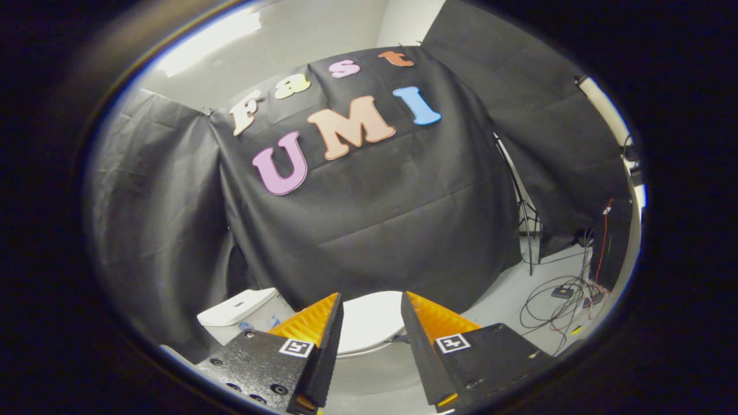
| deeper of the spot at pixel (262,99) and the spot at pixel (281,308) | The spot at pixel (262,99). |
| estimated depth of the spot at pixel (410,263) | 706mm. |
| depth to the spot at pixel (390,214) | 716mm. |
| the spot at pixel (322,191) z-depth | 741mm. |
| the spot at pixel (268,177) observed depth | 763mm. |
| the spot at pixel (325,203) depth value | 739mm. |
